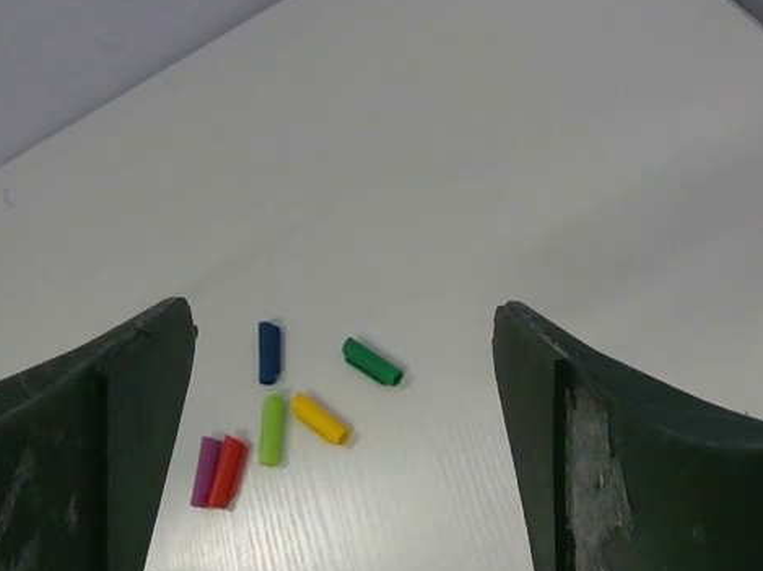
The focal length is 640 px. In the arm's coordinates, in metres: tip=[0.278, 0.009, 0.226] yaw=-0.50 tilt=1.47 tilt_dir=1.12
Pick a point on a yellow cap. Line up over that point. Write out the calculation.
Yellow cap: at (306, 407)
Going straight down, the gripper lands at: (536, 492)
Error right in the image: about -0.126 m
Error up in the image: about 0.055 m
Image right, in the arm's axes = (cos(yaw), sin(yaw)) = (cos(-0.50), sin(-0.50)) = (0.878, -0.479)
Image up, in the arm's axes = (-sin(yaw), cos(yaw)) = (0.479, 0.878)
Move = error right * image right + error up * image up = -0.126 * (0.878, -0.479) + 0.055 * (0.479, 0.878) = (-0.084, 0.109) m
Target = tip + move = (0.278, 0.009) + (-0.084, 0.109) = (0.194, 0.118) m
Length of the move = sqrt((-0.084)^2 + 0.109^2) = 0.138 m
Already lined up (within 0.02 m)? 0.138 >= 0.02, so no
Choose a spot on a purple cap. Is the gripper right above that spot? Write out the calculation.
Purple cap: at (212, 444)
Going straight down, the gripper lands at: (536, 492)
Error right in the image: about -0.192 m
Error up in the image: about 0.040 m
Image right, in the arm's axes = (cos(yaw), sin(yaw)) = (cos(-0.50), sin(-0.50)) = (0.878, -0.479)
Image up, in the arm's axes = (-sin(yaw), cos(yaw)) = (0.479, 0.878)
Move = error right * image right + error up * image up = -0.192 * (0.878, -0.479) + 0.040 * (0.479, 0.878) = (-0.149, 0.127) m
Target = tip + move = (0.278, 0.009) + (-0.149, 0.127) = (0.129, 0.136) m
Length of the move = sqrt((-0.149)^2 + 0.127^2) = 0.196 m
Lined up (within 0.02 m)? 0.196 >= 0.02, so no
